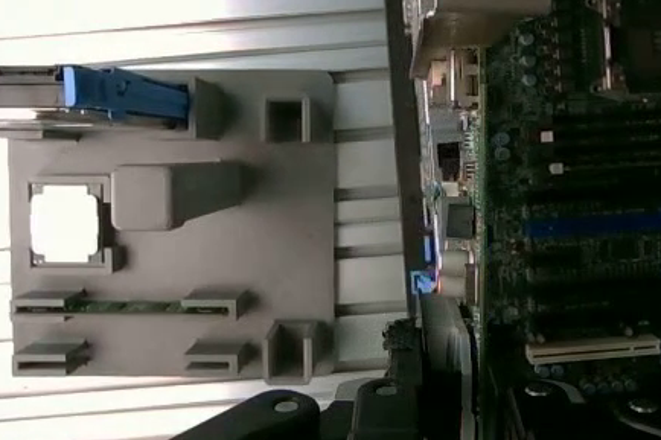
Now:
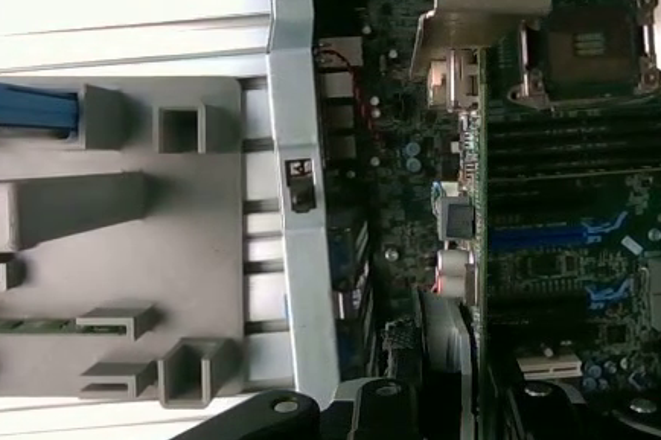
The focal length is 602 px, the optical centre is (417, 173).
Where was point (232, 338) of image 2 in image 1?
[323, 320]
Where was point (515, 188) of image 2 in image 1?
[596, 176]
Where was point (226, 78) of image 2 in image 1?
[321, 72]
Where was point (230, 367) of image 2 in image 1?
[322, 348]
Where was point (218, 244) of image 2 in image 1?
[311, 230]
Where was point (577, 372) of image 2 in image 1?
[657, 350]
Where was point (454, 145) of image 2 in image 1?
[542, 135]
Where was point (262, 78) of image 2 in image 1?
[357, 71]
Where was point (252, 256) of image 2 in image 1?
[341, 242]
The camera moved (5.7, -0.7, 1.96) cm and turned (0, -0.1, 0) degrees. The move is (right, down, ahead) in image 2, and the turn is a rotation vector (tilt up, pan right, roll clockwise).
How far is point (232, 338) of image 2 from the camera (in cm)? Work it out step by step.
Match in image 1: (323, 320)
Lens distortion: small
With the camera's turn undone = (323, 320) rotated by (0, 0.1, 0) degrees = (324, 320)
Shift in x = 324 - 232 = 92 px
Pixels from centre = 324 - 417 = -93 px
Depth = (focal length × move right - pixels from centre × move ahead) / shift = (602 × 5.7 - (-93) × 1.96) / 92 = (3431.4 - (-182.28)) / 92 = 3613.68 / 92 = 39.3 cm
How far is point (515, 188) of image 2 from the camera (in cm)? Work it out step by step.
Match in image 1: (596, 176)
Lens distortion: small
With the camera's turn undone = (596, 176) rotated by (0, 0.1, 0) degrees = (597, 176)
Shift in x = 597 - 515 = 82 px
Pixels from centre = 597 - 417 = 180 px
Depth = (focal length × move right - pixels from centre × move ahead) / shift = (602 × 5.7 - 180 × 1.96) / 82 = (3431.4 - 352.8) / 82 = 3078.6 / 82 = 37.5 cm
